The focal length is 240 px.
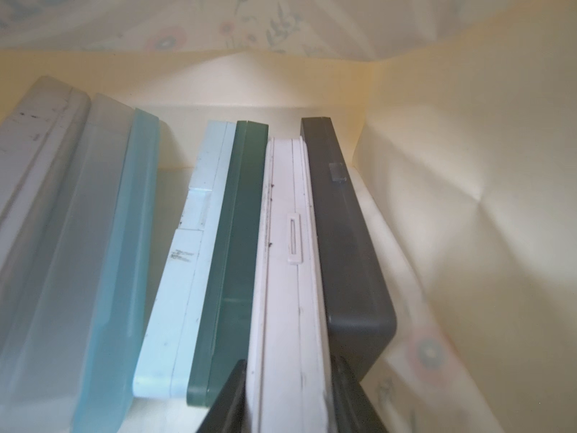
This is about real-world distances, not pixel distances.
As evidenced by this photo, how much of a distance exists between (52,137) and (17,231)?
0.215 ft

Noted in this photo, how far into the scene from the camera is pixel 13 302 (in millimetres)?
96

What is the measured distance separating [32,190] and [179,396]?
11.5 cm

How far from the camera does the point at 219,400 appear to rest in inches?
2.68

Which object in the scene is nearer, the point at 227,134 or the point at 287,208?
the point at 287,208

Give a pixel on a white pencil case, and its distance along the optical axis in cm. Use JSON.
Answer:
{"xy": [287, 270], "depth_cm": 10.4}

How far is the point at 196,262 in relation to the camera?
4.90 inches

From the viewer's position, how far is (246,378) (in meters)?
0.079

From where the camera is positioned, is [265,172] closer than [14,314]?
No

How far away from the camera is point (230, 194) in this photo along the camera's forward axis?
0.502 ft

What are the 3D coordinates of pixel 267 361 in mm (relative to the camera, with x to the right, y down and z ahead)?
(-7, 46, 80)

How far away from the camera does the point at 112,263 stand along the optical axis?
0.128m

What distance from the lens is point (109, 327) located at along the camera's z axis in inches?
4.54

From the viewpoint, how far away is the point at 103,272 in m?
0.122

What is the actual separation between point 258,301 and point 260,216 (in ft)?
0.183

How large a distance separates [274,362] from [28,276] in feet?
0.368

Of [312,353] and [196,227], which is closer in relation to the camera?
[312,353]

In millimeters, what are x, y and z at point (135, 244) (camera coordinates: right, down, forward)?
(-90, 16, 142)
